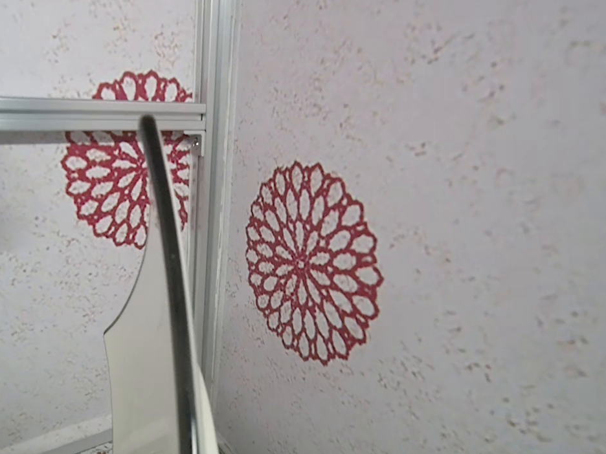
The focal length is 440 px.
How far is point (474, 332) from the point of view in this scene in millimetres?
362

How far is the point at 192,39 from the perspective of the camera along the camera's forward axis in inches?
21.18

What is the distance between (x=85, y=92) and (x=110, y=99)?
29 millimetres

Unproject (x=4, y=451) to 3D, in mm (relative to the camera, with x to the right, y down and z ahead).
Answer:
(-395, 280, 484)

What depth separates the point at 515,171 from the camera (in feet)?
1.096

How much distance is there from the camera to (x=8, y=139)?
0.417 metres

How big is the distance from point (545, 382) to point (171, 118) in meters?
0.429

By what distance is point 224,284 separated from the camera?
2.013 ft

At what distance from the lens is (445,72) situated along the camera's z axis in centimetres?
36.2

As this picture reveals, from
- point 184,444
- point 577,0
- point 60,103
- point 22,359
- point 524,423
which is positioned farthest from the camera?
point 22,359

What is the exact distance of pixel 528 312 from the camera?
0.335 meters

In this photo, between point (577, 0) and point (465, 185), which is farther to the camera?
point (465, 185)

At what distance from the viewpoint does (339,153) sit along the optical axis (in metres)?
0.440

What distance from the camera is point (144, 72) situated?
1.651 ft

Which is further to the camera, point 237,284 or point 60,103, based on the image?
point 237,284

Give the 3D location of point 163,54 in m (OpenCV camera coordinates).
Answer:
(-0.170, -0.194, 0.516)

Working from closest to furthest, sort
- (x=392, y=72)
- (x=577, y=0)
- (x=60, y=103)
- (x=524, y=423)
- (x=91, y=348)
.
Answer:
1. (x=577, y=0)
2. (x=524, y=423)
3. (x=392, y=72)
4. (x=60, y=103)
5. (x=91, y=348)

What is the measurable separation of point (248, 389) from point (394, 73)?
0.414m

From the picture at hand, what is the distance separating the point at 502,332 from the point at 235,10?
1.386ft

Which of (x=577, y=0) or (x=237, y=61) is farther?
(x=237, y=61)

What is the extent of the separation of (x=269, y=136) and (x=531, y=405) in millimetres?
338

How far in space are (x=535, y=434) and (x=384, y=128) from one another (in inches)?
9.52

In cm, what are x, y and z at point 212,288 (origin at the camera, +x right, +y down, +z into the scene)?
(-13.6, 8.4, 61.8)
